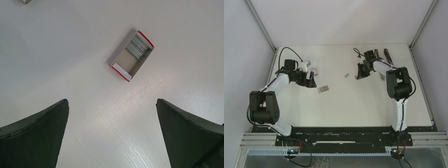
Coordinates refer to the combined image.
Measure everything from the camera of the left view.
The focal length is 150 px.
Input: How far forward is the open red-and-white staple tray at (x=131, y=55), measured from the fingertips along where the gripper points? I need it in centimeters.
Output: 10.1
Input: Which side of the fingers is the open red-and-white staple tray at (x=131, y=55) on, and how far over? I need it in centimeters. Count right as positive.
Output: 2.9
